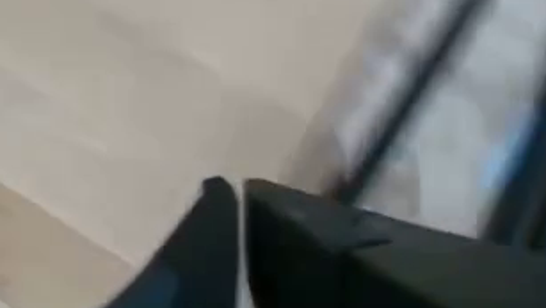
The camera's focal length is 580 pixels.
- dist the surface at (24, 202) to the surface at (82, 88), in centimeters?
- They're about 6.0 cm apart.
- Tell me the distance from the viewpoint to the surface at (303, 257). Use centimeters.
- Around 7.6 cm.
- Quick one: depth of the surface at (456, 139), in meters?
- Roughly 0.238 m.
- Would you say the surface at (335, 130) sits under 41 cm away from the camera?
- Yes.
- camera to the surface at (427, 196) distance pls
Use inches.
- I'd say 9.5 in.
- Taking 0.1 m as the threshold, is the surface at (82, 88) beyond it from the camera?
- Yes.
